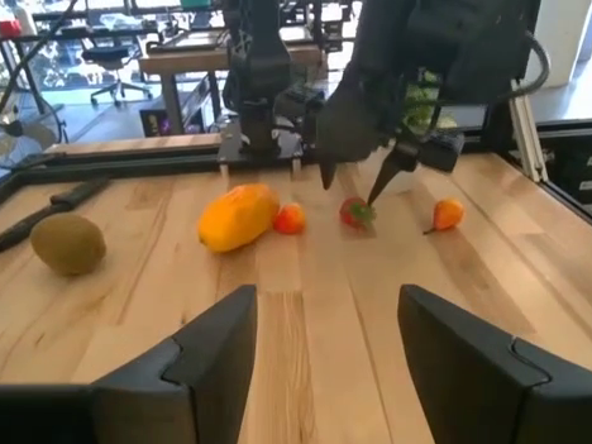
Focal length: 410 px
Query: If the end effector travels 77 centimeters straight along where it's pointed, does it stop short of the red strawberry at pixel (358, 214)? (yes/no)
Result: no
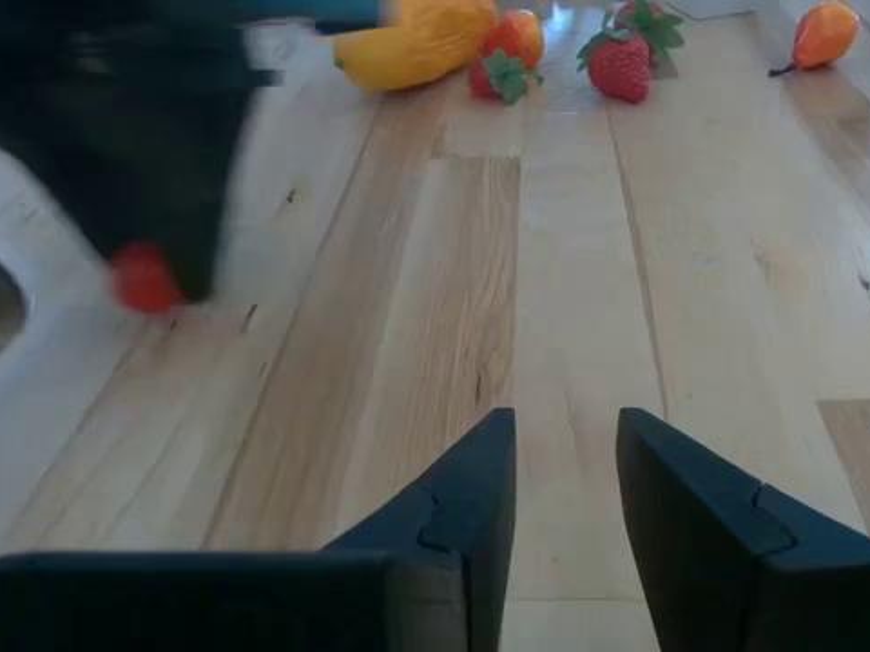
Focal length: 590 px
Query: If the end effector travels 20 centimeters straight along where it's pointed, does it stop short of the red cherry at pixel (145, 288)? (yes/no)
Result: no
